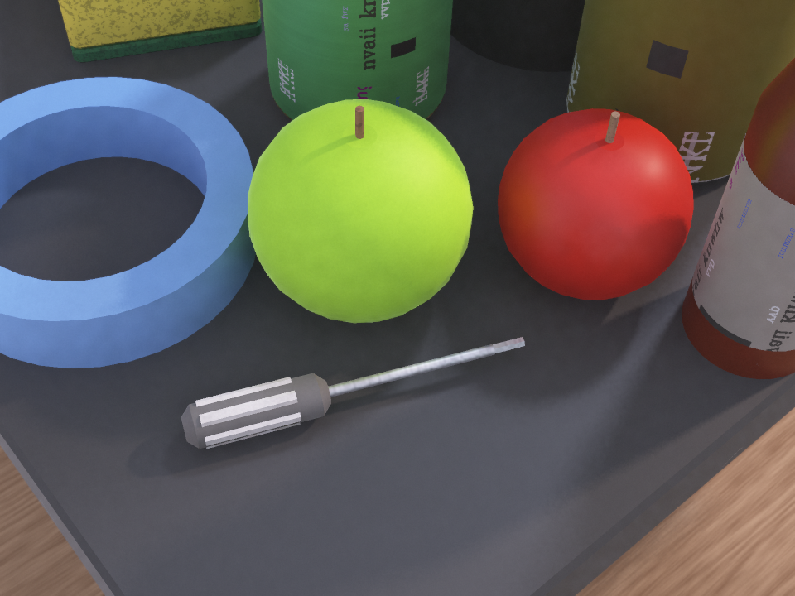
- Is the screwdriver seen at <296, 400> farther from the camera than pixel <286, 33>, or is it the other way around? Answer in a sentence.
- Of the two, the screwdriver seen at <296, 400> and pixel <286, 33>, the farther is pixel <286, 33>.
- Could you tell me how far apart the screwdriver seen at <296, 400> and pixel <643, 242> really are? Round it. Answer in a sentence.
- Measured in 3D, the distance from the screwdriver seen at <296, 400> to pixel <643, 242> is 4 inches.
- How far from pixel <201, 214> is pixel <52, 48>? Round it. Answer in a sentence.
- Going straight from pixel <52, 48> to pixel <201, 214> covers 5 inches.
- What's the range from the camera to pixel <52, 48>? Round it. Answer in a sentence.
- Pixel <52, 48> is at a depth of 17 inches.
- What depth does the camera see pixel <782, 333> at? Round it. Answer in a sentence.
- In this image, the depth of pixel <782, 333> is roughly 13 inches.
